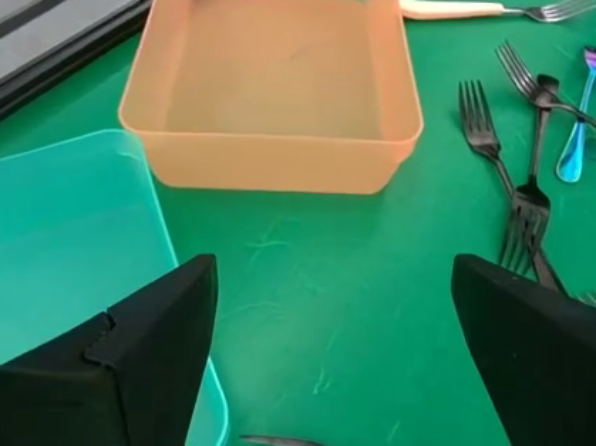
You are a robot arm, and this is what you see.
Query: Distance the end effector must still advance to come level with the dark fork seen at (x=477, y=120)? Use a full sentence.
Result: Counting only the direction the gripper points, the dark fork seen at (x=477, y=120) is ahead of the jaw tips by 10.8 inches.
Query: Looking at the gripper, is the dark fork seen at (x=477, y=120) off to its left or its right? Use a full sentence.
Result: Relative to the end effector, the dark fork seen at (x=477, y=120) falls on the right.
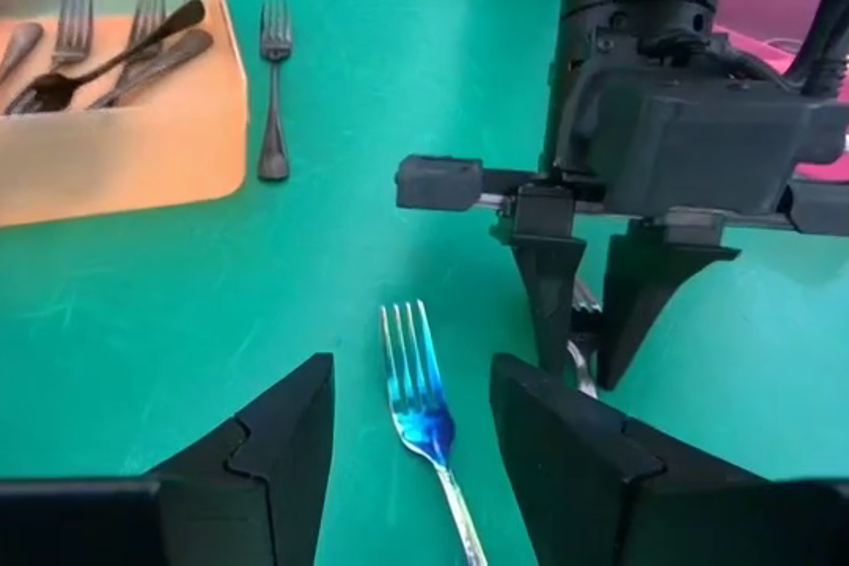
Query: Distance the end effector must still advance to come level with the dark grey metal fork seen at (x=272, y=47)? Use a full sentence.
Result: Counting only the direction the gripper points, the dark grey metal fork seen at (x=272, y=47) is ahead of the jaw tips by 13.1 inches.
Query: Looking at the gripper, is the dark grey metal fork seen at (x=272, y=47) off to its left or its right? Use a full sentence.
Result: Relative to the end effector, the dark grey metal fork seen at (x=272, y=47) falls on the left.
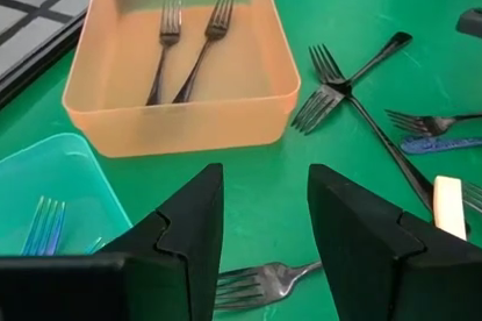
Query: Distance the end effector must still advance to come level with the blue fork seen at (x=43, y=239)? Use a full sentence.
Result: Counting only the direction the gripper points, the blue fork seen at (x=43, y=239) is ahead of the jaw tips by 5.0 inches.
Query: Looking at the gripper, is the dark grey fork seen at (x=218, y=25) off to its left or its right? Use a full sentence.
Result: Relative to the end effector, the dark grey fork seen at (x=218, y=25) falls on the left.
